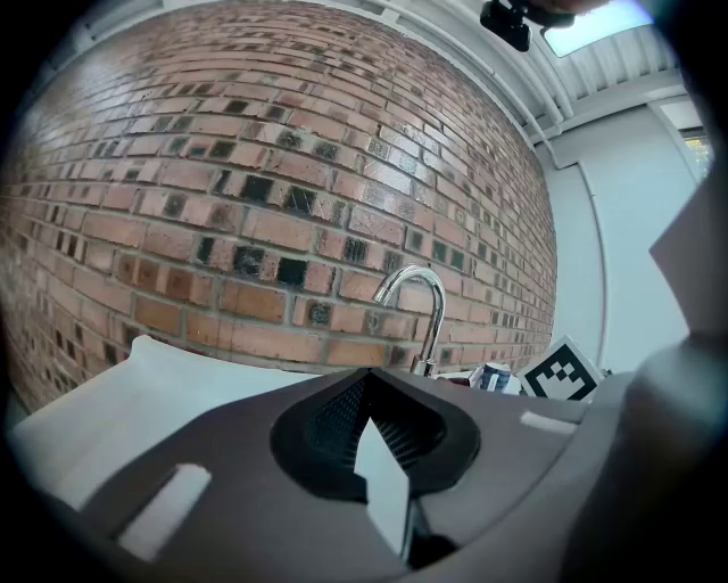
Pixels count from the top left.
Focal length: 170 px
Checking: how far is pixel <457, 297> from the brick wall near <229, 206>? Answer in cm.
52.2
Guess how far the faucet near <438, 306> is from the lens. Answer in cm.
28.3
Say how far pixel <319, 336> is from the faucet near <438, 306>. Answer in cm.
21.3
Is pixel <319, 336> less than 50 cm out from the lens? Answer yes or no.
Yes.
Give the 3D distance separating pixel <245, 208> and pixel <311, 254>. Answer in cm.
13.6
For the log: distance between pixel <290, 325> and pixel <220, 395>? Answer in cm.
16.5
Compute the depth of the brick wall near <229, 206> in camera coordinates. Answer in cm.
22.1
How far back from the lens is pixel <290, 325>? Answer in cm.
26.7
